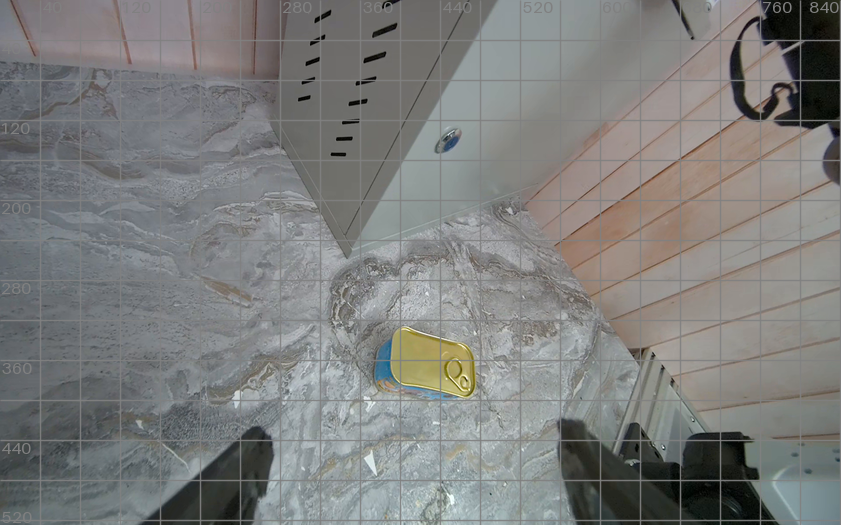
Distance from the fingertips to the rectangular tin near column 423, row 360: twenty-one centimetres.
